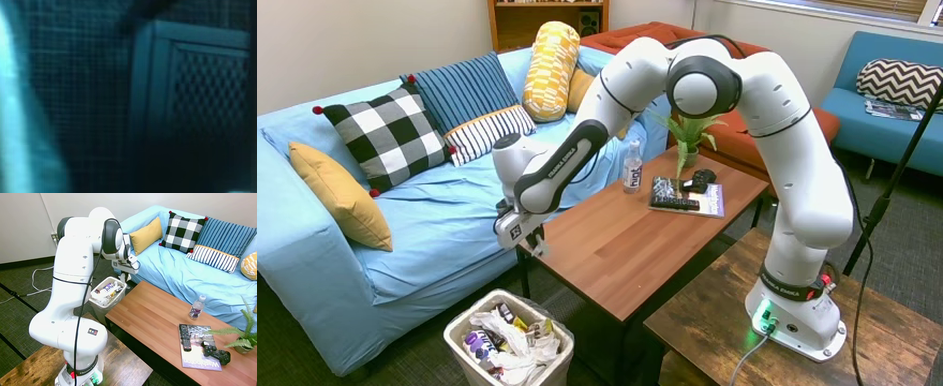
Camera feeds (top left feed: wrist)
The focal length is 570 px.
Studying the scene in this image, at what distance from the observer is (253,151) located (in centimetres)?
27.3

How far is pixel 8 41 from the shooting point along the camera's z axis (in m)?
0.29

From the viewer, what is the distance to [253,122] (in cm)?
27.3

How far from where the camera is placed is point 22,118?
292 millimetres

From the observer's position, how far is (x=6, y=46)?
0.961 feet
